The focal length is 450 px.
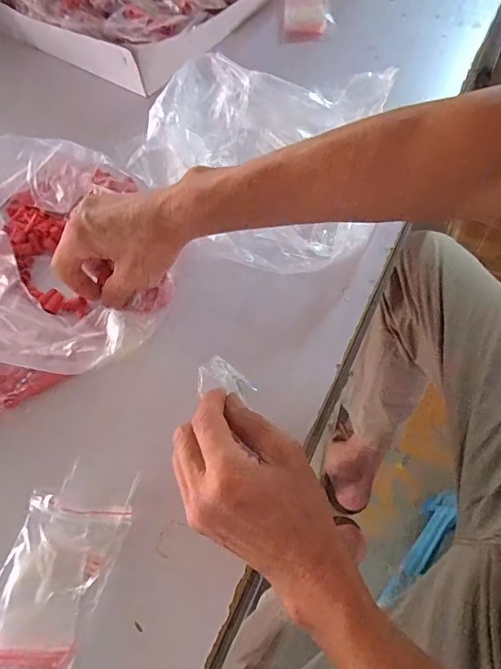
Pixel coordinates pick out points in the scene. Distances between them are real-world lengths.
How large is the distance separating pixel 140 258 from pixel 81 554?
0.713 feet

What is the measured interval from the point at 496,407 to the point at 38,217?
528 millimetres

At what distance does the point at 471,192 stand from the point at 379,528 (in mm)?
919

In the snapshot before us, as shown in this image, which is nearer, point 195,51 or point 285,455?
point 285,455

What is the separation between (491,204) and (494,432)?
0.919ft

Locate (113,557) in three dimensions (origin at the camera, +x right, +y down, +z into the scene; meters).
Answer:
(-0.095, 0.158, 0.320)

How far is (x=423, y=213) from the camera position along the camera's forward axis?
0.310m

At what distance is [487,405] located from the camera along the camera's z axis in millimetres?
492

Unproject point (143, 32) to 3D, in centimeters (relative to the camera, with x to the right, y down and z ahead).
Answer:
(-12.0, -34.6, 54.1)

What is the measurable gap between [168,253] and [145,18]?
0.375 meters

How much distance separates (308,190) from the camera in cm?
30.9

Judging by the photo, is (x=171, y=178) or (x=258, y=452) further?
(x=171, y=178)

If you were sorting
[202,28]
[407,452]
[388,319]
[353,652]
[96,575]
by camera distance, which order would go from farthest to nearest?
[407,452] > [388,319] > [202,28] > [96,575] > [353,652]

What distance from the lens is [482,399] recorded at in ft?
1.638

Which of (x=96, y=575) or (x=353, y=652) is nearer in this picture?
(x=353, y=652)

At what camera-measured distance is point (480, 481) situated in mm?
446

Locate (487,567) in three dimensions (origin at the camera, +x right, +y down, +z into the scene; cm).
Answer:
(20.2, 19.7, 36.2)

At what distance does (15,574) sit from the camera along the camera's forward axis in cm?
32.0

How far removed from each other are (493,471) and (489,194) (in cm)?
30.2

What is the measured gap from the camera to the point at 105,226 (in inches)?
13.57

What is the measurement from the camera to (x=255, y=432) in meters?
0.305

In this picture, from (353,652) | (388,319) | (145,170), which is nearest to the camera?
(353,652)

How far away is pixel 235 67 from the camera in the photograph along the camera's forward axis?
1.534 feet
